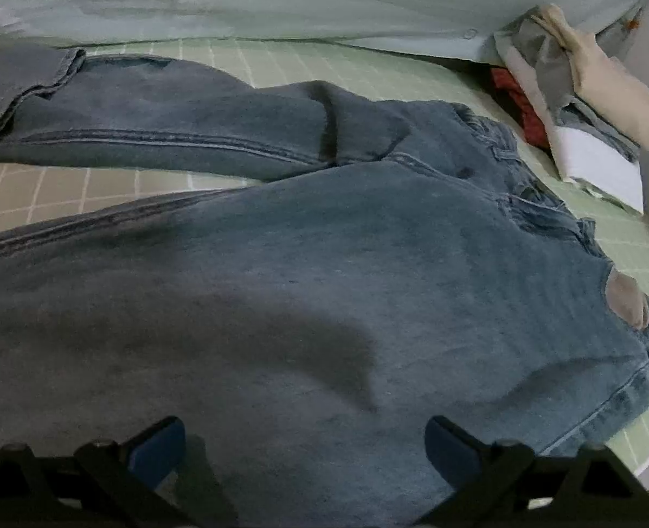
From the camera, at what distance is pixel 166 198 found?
0.225m

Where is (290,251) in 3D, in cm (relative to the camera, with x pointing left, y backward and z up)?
(1.9, -22.7, 0.7)

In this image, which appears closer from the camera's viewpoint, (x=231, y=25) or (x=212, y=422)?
(x=212, y=422)

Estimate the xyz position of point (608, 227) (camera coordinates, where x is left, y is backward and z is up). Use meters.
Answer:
(-0.372, -0.441, 0.062)

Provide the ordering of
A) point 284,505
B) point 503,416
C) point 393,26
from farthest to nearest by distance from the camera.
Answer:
point 393,26 → point 503,416 → point 284,505

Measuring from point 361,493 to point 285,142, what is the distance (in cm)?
23.3

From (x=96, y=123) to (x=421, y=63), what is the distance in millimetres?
556

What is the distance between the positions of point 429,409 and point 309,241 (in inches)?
4.47

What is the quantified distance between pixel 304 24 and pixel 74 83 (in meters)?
0.319

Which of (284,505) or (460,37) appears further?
(460,37)

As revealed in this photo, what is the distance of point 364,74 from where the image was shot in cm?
51.3

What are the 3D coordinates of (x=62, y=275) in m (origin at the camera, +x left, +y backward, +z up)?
(0.136, -0.181, -0.002)

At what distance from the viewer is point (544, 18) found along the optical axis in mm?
508

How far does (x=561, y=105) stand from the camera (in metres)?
0.439

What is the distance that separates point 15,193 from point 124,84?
6.72 inches

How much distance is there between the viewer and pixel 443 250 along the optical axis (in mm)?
256

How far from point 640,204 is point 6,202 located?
76.3cm

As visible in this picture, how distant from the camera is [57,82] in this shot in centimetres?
33.0

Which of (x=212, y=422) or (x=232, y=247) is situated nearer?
(x=212, y=422)

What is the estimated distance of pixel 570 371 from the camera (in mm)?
218

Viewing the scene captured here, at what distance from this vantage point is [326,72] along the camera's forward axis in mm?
483

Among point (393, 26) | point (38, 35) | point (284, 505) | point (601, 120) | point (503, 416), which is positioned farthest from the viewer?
point (393, 26)

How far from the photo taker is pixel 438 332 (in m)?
0.217
